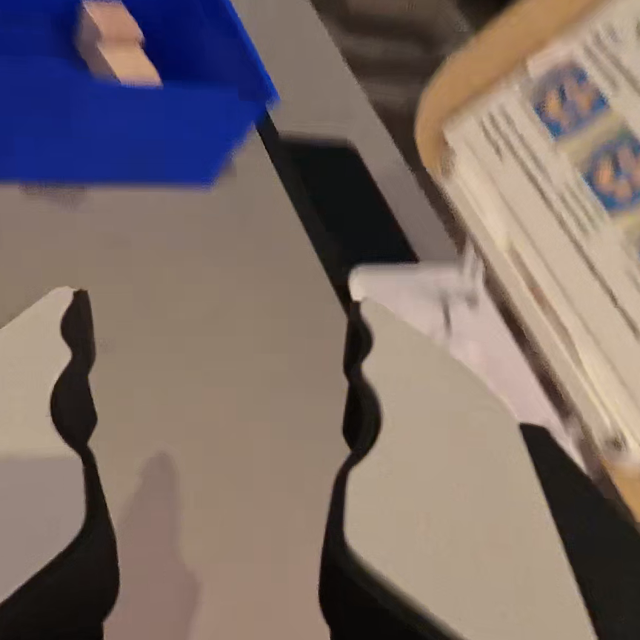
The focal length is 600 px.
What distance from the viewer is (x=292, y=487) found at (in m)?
0.387

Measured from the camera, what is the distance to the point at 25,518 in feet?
0.220

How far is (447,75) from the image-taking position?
0.442 metres

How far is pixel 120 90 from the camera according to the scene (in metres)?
0.360

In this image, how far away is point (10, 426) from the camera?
0.080 m

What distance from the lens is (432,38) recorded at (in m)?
2.988

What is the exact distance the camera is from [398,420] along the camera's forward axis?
0.306 ft

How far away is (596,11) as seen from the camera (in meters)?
0.394
